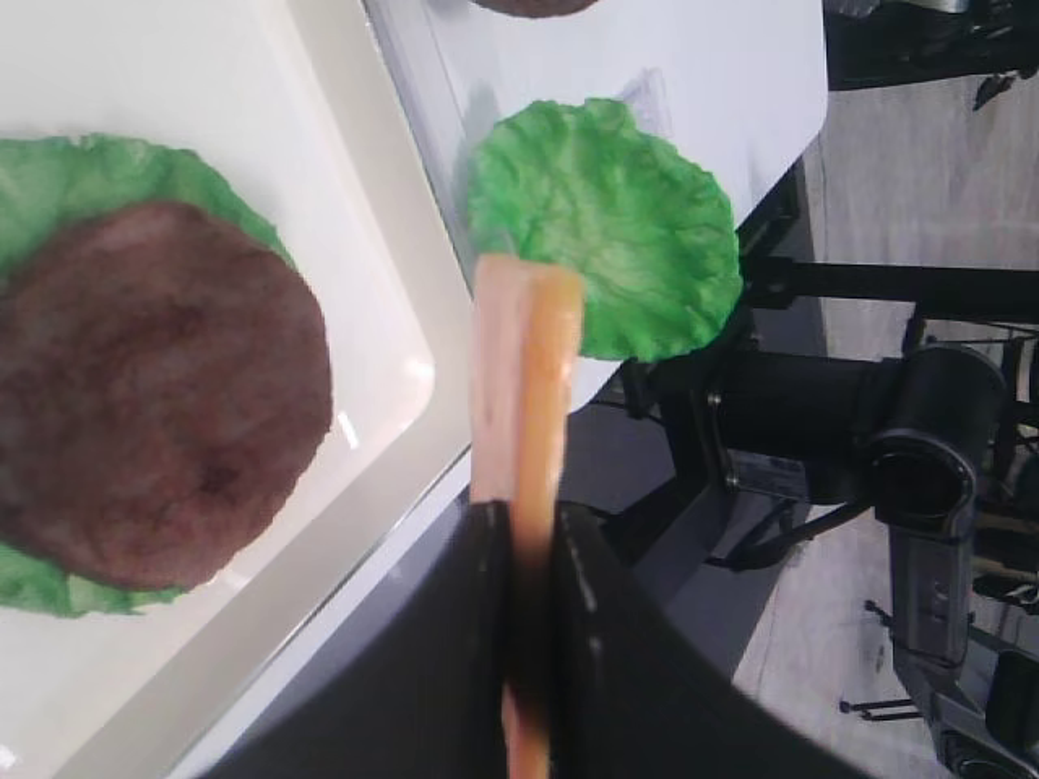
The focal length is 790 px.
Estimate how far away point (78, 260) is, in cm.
17.2
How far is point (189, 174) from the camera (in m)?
0.207
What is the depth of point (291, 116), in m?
0.255
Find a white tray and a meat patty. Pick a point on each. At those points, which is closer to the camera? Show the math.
White tray: at (276, 88), depth ≈ 25.0 cm
Meat patty: at (168, 377), depth ≈ 18.8 cm
Compare the depths: 18.8 < 25.0
Closer: meat patty
